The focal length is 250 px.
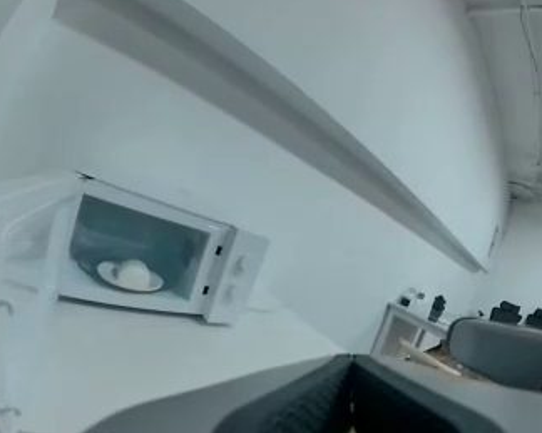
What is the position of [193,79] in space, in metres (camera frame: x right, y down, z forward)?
(-0.255, -0.414, 0.756)

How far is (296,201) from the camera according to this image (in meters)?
1.047

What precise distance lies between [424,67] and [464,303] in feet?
11.760

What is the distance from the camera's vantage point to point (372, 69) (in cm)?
89.8

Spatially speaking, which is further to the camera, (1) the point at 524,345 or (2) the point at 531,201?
(2) the point at 531,201

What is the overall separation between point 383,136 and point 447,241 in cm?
163.9

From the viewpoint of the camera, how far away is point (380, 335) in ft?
5.360

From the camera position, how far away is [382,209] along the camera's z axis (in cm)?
136.4

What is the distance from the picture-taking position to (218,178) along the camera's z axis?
86.7 cm

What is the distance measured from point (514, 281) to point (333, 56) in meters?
4.492

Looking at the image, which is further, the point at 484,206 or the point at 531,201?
the point at 531,201

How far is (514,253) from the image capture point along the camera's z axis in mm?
2859

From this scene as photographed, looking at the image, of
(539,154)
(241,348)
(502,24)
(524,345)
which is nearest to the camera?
(524,345)

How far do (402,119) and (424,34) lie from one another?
54.1 cm

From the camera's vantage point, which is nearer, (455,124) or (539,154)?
(455,124)

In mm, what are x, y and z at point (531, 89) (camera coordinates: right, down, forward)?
(2231, -1263, 1359)

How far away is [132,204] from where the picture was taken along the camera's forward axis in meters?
0.503

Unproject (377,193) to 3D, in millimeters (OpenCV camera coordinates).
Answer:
(578, -137, 1306)

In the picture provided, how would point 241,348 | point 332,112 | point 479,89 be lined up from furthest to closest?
point 479,89, point 332,112, point 241,348

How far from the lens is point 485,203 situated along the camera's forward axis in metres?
2.137

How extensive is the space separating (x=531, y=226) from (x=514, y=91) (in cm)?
278.1

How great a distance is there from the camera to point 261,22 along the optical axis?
65.0 cm

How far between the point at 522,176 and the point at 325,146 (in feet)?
12.085
